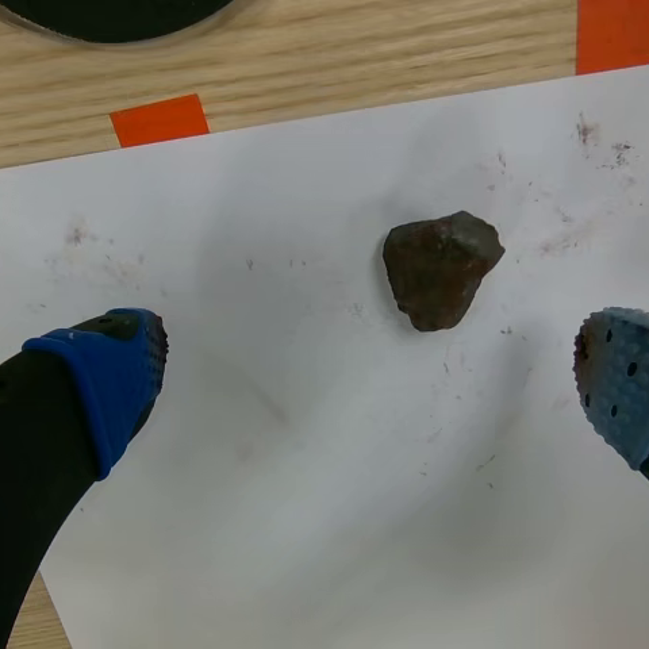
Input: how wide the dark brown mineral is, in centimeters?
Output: 2.6
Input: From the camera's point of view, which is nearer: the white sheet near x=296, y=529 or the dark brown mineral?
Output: dark brown mineral
